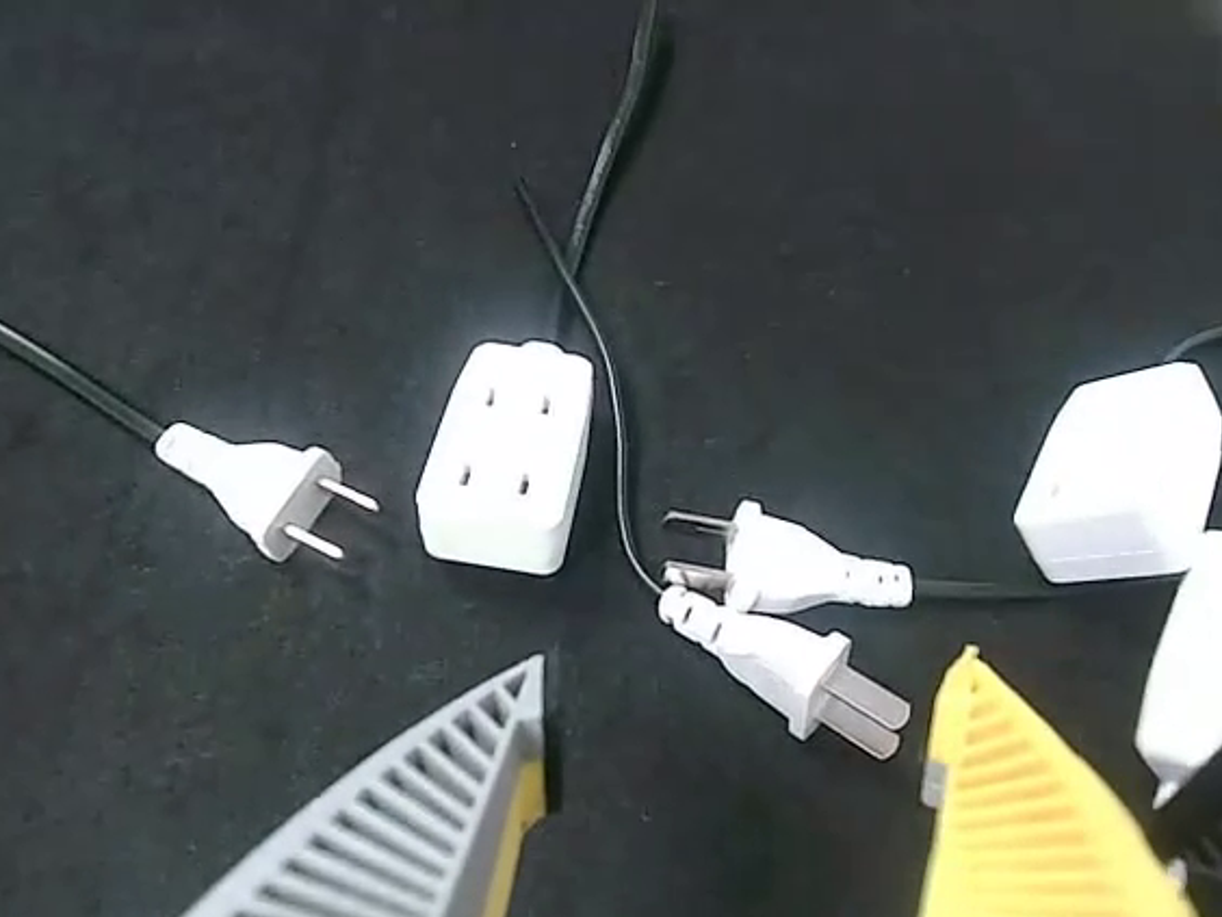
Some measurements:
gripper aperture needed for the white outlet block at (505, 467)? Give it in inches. about 1.2 inches
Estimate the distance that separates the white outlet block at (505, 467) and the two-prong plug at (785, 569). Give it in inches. about 2.4 inches
